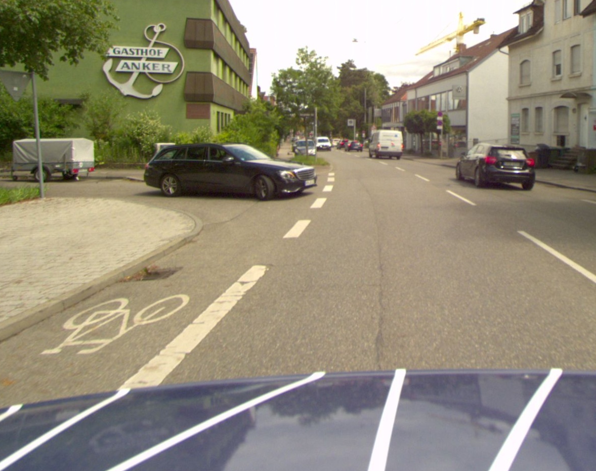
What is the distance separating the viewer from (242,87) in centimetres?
4105

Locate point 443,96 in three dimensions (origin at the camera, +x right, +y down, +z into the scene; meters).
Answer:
(14.13, -13.15, 41.56)

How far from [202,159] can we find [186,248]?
544 cm

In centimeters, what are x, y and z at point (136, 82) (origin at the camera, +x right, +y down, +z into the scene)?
(-818, -807, 2538)

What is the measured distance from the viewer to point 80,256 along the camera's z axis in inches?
320

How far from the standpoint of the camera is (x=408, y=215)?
9.57 meters

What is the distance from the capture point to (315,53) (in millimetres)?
27315

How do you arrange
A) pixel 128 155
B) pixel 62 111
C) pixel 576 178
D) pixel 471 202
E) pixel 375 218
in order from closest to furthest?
pixel 375 218 → pixel 471 202 → pixel 576 178 → pixel 128 155 → pixel 62 111

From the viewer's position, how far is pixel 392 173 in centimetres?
2067

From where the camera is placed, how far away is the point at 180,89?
25506 millimetres

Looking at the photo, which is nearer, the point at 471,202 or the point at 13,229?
the point at 13,229

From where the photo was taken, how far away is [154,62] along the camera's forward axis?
82.2 feet

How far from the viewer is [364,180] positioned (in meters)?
17.1

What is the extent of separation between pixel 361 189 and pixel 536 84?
1718 cm

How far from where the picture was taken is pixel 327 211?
10.7 meters

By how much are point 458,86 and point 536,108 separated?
35.1 ft

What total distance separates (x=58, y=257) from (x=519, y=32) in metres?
27.9

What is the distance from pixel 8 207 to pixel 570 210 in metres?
13.1

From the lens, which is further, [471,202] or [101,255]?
[471,202]

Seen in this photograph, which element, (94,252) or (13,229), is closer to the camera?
(94,252)

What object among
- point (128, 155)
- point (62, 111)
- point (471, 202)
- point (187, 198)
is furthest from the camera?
point (62, 111)

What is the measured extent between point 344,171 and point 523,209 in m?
13.7

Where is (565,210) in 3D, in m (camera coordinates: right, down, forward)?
(6.16, -0.45, 9.73)
